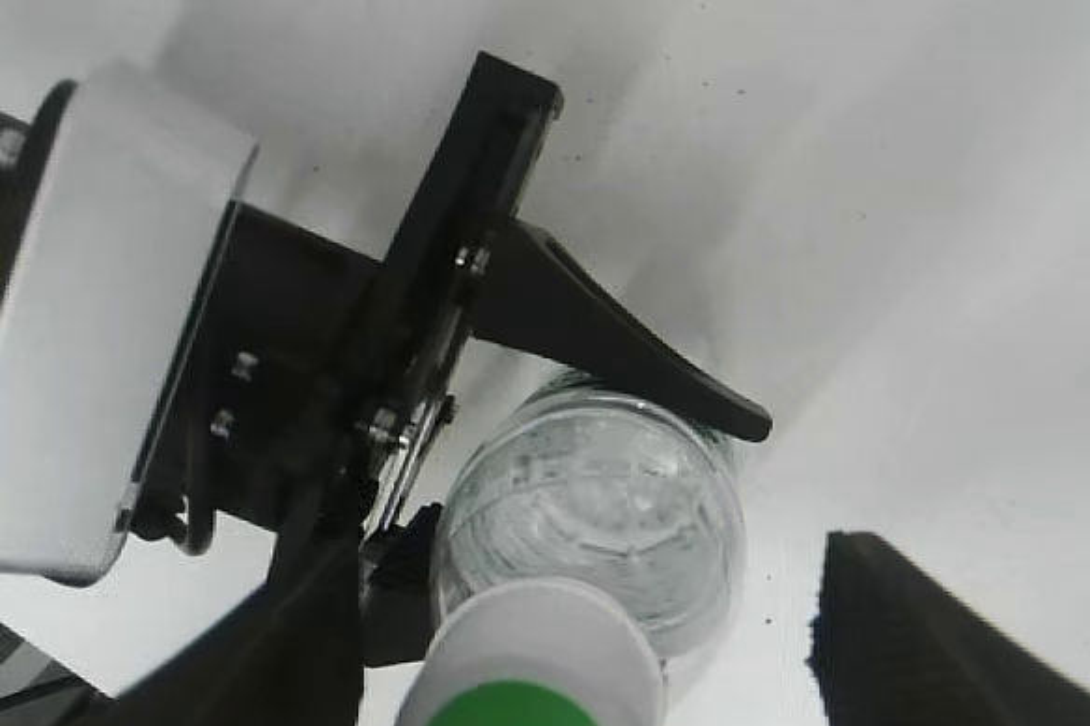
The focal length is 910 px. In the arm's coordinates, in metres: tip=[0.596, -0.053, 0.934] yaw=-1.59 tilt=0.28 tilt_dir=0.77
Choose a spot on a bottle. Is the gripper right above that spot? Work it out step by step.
Bottle: pixel (594, 495)
Where the gripper would land: (593, 605)
Error right in the image ≈ -0.010 m
Error up in the image ≈ -0.003 m
Image right, in the arm's axes = (cos(yaw), sin(yaw)) = (cos(-1.59), sin(-1.59)) = (-0.019, -1.000)
Image up, in the arm's axes = (-sin(yaw), cos(yaw)) = (1.000, -0.019)
Move = error right × image right + error up × image up = -0.010 × (-0.019, -1.000) + (-0.003) × (1.000, -0.019) = (-0.003, 0.010) m
New position = tip + move = (0.596, -0.053) + (-0.003, 0.010) = (0.593, -0.043) m
Length of the move = √((-0.003)² + 0.010²) = 0.010 m
Lined up (within 0.02 m)? 0.010 < 0.02, so yes
